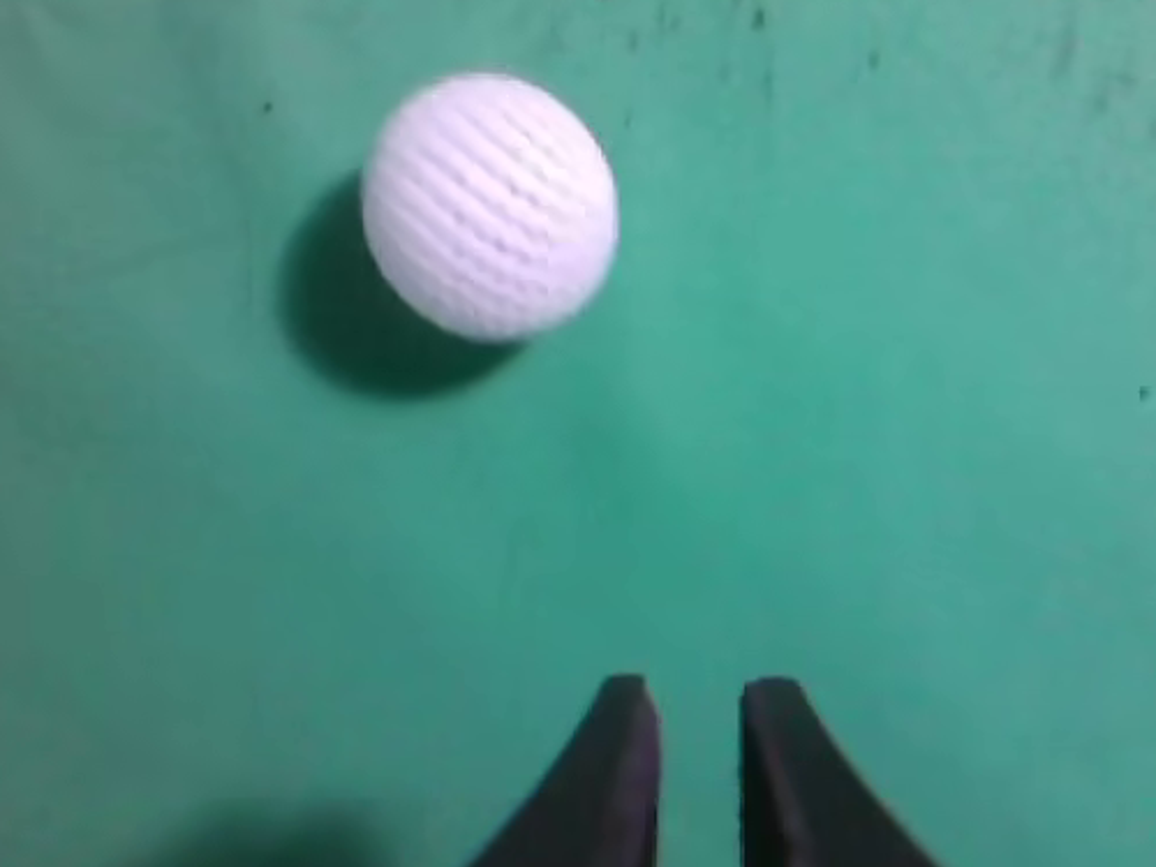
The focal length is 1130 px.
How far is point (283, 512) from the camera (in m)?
0.206
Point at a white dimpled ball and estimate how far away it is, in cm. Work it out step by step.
Pixel: (488, 186)
Edge pixels: (394, 113), (586, 305)
Span in the image = √((586 − 394)² + (305 − 113)²) = 272 px
True span ≈ 3.9 cm
Distance from the camera = focal length × true span ÷ span in the image = 1130 × 3.9 ÷ 272 = 16.2 cm
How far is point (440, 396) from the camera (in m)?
0.207
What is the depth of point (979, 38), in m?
0.211
